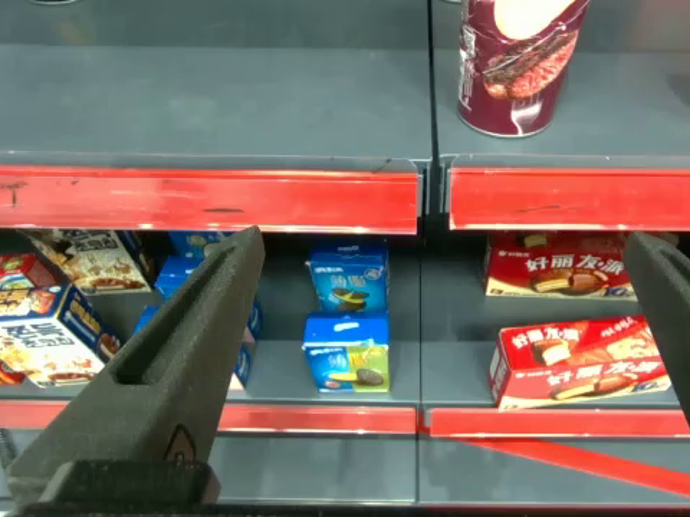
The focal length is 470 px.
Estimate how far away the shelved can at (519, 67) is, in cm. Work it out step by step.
Real span ≈ 6.3 cm
Opposite edges: (461, 66), (567, 68)
Apparent span = √((567 - 461)² + (68 - 66)²) = 106 px
Depth = focal length · real span / apparent span = 470 · 6.3 / 106 = 27.9 cm
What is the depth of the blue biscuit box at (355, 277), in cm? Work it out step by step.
Real span ≈ 9.0 cm
Opposite edges: (312, 277), (387, 277)
Apparent span = 387 - 312 = 75 px
Depth = focal length · real span / apparent span = 470 · 9.0 / 75 = 56.4 cm
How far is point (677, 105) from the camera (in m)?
0.322
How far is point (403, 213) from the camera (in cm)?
31.1
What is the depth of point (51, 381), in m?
0.574
